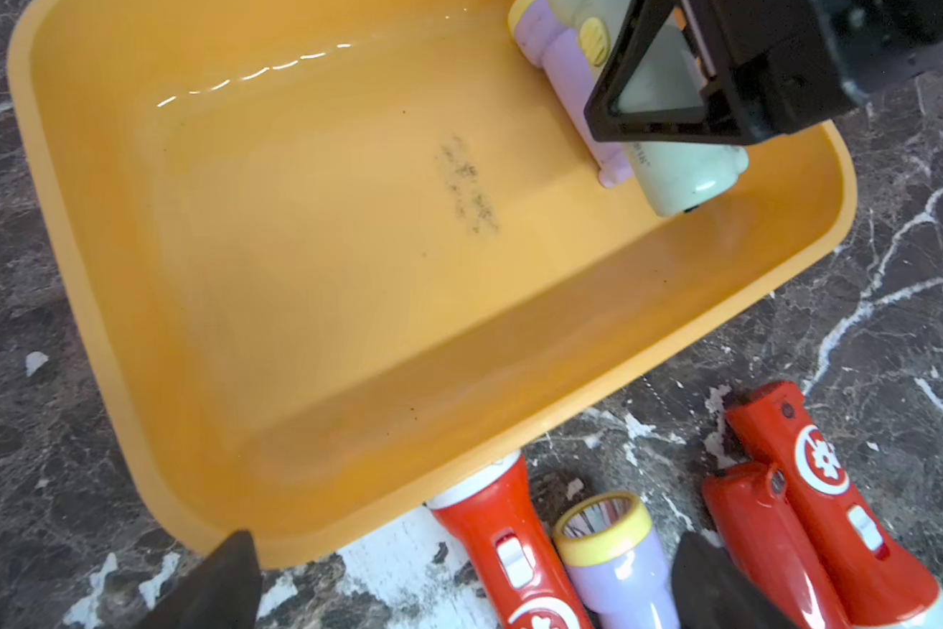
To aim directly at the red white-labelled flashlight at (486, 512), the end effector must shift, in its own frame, down.
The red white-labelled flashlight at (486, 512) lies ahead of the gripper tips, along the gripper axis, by 3 inches.
